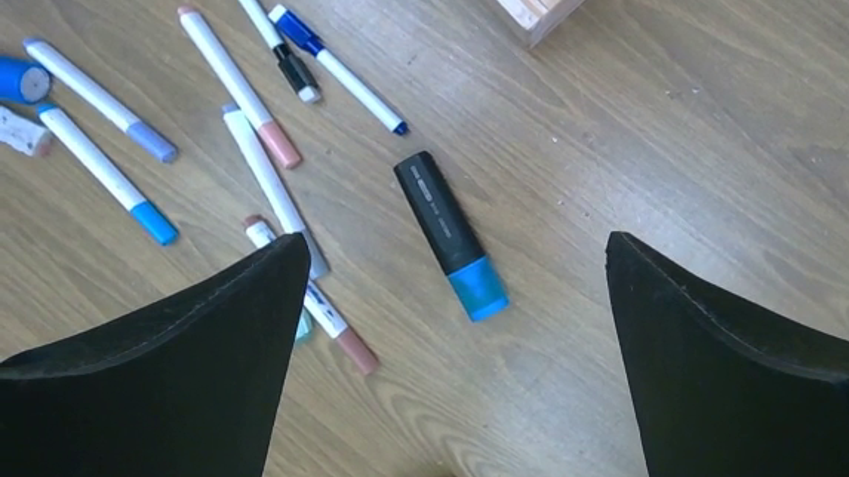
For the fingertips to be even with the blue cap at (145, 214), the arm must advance 0.137 metres.
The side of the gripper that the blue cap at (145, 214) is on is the left.
